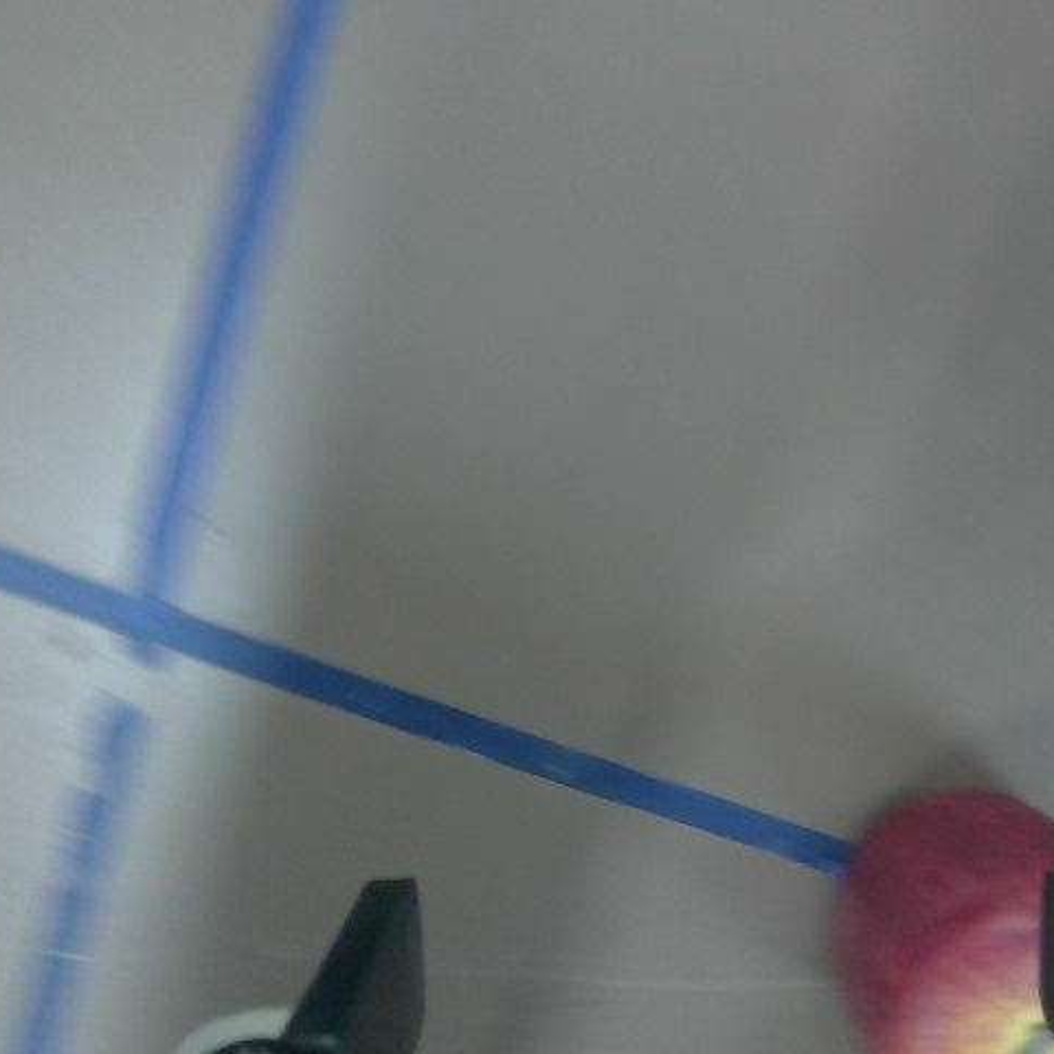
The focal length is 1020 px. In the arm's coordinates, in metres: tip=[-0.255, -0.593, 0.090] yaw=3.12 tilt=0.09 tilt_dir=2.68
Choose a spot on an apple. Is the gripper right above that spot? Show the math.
Apple: at (991, 934)
Spot straight below the gripper: (663, 699)
Offset right in the picture ≈ 0.068 m
Offset up in the picture ≈ -0.044 m
Picture right, in the arm's axes = (cos(yaw), sin(yaw)) = (cos(3.12), sin(3.12)) = (-1.000, 0.022)
Picture up, in the arm's axes = (-sin(yaw), cos(yaw)) = (-0.022, -1.000)
Move = offset right × picture right + offset up × picture up = 0.068 × (-1.000, 0.022) + (-0.044) × (-0.022, -1.000) = (-0.067, 0.045) m
Goal = tip + move = (-0.255, -0.593) + (-0.067, 0.045) = (-0.322, -0.548) m
Distance to move = √((-0.067)² + 0.045²) = 0.081 m
Lined up (within 0.02 m)? 0.081 ≥ 0.02, so no
